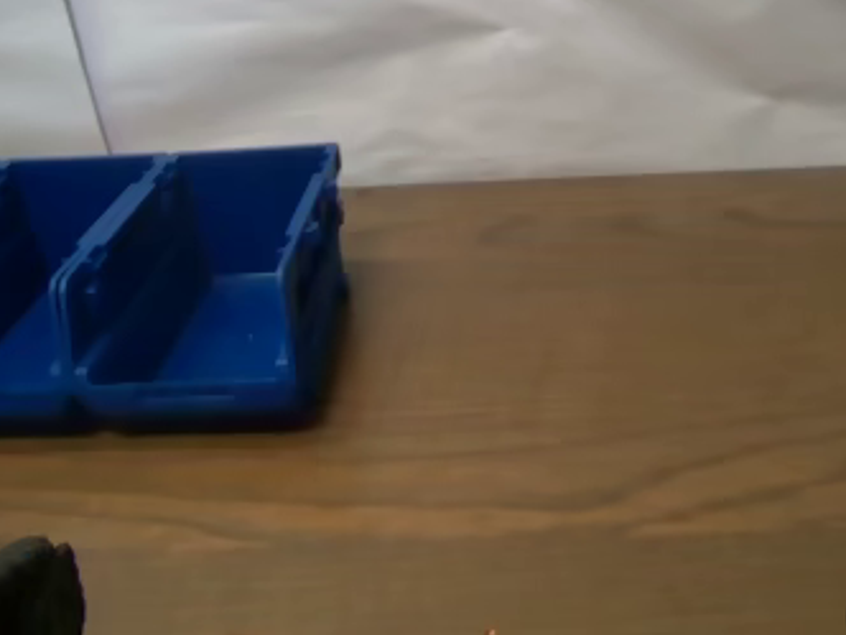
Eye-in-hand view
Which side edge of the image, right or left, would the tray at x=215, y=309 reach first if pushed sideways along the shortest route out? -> left
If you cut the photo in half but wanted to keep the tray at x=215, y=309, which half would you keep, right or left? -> left
